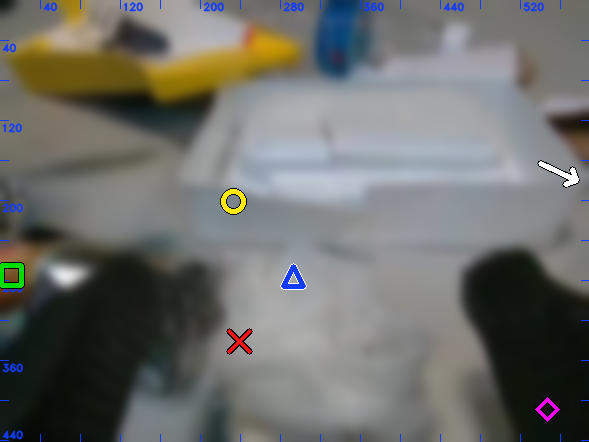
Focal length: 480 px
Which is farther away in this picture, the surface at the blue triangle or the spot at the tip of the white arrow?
spot at the tip of the white arrow
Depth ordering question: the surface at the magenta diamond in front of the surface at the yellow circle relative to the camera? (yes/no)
Yes
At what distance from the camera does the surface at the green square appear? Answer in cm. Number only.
13.8
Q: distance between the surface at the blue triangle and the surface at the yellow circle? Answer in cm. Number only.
4.8
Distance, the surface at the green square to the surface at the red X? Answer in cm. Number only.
7.5
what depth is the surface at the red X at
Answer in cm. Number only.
11.4
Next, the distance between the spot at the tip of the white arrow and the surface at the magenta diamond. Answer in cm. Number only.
12.0
